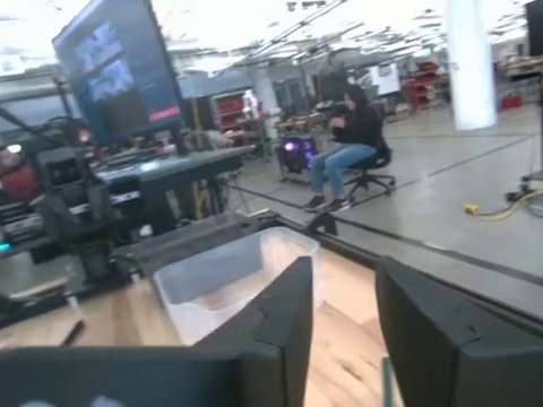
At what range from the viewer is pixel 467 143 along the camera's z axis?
16.481 feet

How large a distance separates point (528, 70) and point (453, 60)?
7.754 feet

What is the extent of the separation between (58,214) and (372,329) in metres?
0.457

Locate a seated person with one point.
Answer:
(347, 136)

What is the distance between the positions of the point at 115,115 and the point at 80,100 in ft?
0.778

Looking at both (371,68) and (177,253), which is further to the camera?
(371,68)

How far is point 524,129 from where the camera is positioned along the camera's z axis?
15.572ft

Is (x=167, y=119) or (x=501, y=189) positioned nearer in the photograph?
(x=167, y=119)

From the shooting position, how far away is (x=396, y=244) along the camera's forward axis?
2693 mm

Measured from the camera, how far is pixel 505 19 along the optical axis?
4.769m

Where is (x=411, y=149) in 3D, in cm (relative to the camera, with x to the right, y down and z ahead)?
(213.1, -81.7, 539.0)

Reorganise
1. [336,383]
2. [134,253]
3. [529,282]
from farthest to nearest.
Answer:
1. [529,282]
2. [134,253]
3. [336,383]

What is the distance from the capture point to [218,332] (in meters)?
0.065

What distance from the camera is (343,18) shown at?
5368 millimetres

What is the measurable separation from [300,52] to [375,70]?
116.9 cm

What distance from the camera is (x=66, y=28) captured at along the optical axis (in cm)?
132.4

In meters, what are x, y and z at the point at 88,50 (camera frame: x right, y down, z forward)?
(-0.591, -0.501, 1.260)

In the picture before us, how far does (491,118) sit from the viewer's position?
490.0 cm
